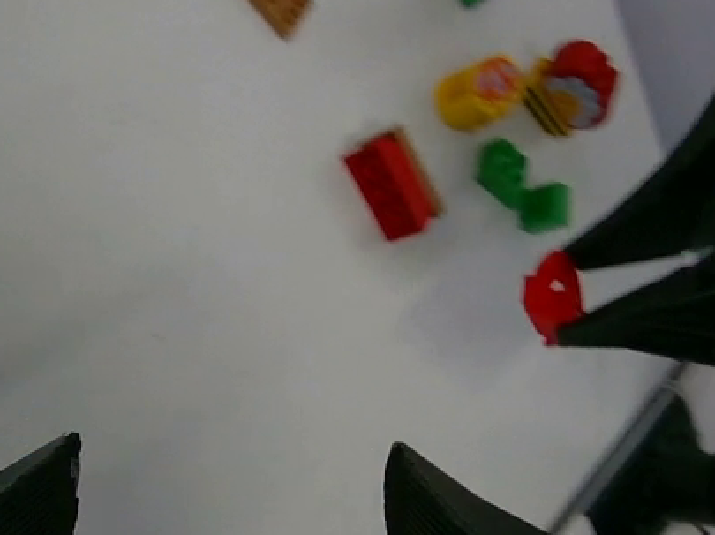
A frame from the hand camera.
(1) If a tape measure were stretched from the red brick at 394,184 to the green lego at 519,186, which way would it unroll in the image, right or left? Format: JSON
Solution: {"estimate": "right"}
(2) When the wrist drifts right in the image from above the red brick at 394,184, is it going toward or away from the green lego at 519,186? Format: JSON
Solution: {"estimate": "toward"}
